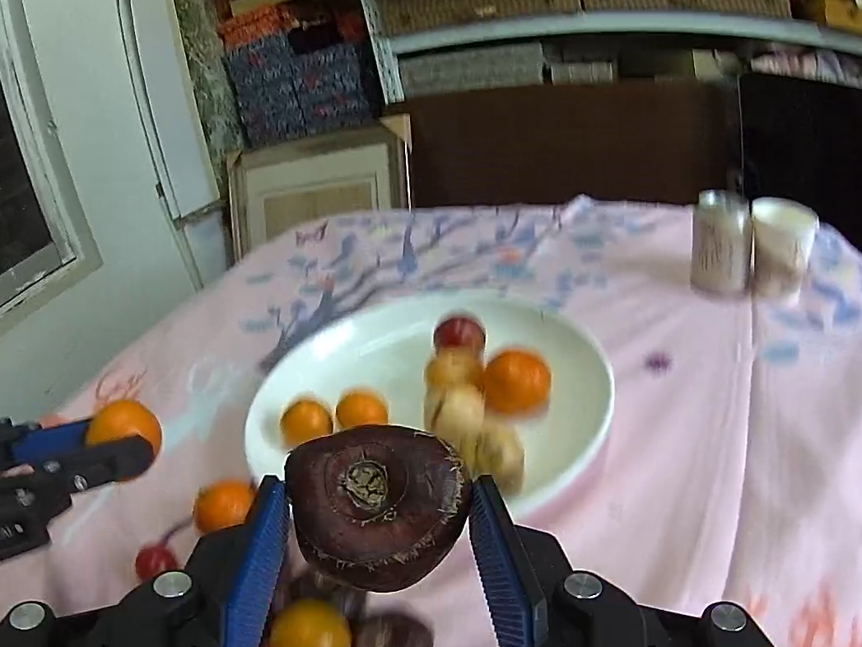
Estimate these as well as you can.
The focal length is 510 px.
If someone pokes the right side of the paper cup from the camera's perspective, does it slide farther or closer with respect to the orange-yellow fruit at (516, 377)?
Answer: closer
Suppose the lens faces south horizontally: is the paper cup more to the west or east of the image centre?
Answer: west
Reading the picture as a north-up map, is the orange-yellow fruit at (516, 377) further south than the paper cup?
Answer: yes
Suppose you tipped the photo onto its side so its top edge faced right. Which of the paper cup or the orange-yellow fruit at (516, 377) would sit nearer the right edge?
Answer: the paper cup
